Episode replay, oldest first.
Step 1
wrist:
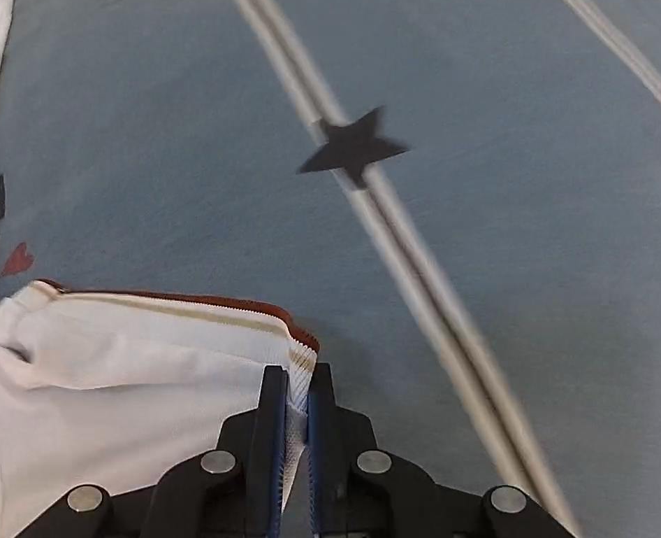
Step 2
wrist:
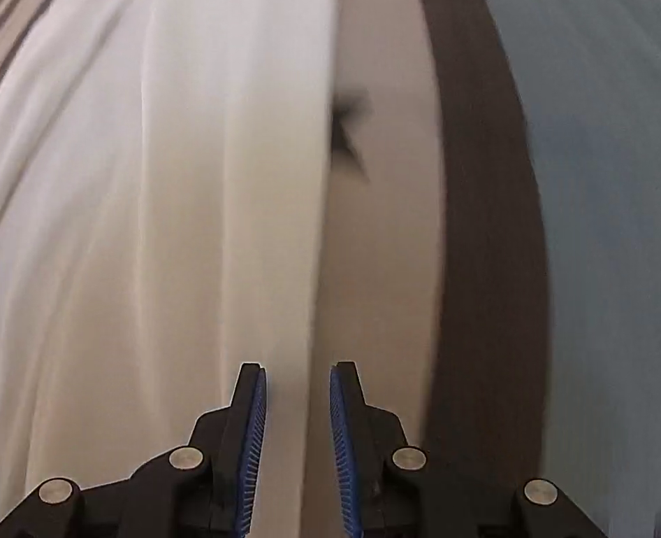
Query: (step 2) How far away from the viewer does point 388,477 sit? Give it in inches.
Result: 2.8
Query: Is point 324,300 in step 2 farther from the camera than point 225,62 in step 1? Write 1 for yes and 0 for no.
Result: 0
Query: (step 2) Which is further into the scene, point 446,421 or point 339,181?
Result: point 339,181
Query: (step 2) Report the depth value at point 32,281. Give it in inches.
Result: 5.6
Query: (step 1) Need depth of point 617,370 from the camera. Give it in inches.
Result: 7.3
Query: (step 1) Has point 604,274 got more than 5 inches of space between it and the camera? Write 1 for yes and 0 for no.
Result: 1
